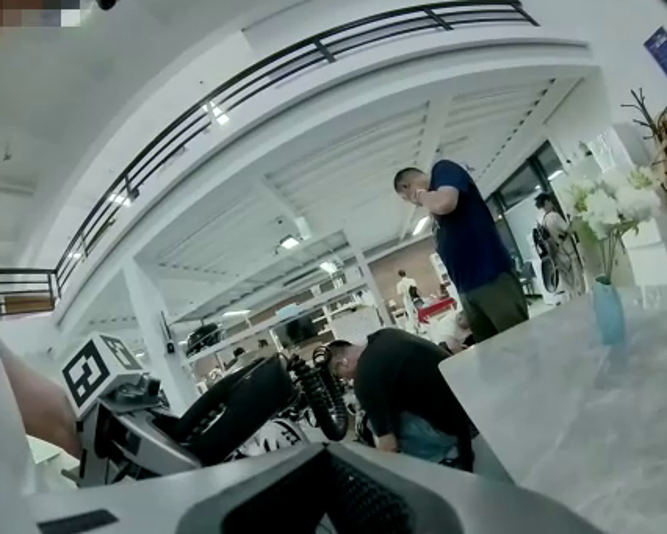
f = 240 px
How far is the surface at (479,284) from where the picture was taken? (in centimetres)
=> about 104.0 cm
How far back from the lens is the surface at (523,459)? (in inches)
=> about 6.4 in
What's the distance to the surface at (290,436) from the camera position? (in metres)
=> about 1.329 m
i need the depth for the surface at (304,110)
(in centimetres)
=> about 186.1 cm
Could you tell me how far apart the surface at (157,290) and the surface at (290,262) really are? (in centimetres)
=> about 149.5 cm
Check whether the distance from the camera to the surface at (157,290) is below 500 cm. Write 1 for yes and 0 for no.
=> 1
